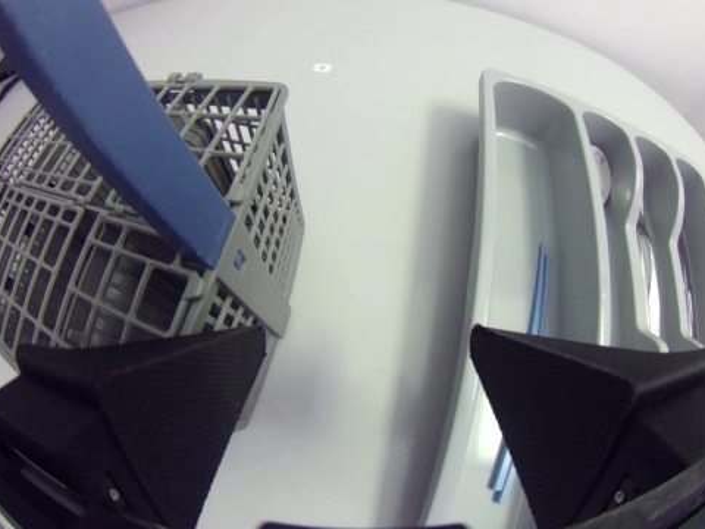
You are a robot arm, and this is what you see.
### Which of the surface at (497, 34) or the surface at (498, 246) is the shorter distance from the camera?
The surface at (498, 246)

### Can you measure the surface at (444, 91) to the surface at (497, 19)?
25.2 centimetres

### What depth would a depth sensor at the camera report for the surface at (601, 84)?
32.5 centimetres

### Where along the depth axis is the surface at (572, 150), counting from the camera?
21.0 centimetres

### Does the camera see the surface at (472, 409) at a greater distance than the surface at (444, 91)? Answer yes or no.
No

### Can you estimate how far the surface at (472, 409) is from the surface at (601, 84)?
47.5 centimetres

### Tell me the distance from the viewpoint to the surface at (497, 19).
37.3 centimetres

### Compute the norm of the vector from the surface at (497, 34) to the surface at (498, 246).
34.5 centimetres

